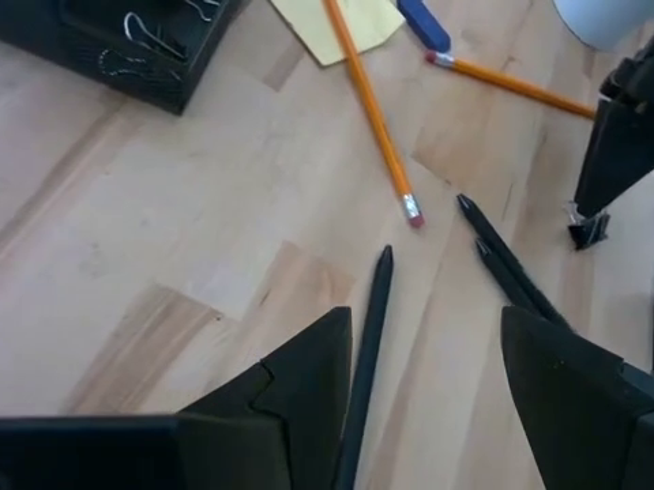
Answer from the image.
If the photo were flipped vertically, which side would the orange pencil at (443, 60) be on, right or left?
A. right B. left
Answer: A. right
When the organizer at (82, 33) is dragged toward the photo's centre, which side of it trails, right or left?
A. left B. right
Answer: A. left
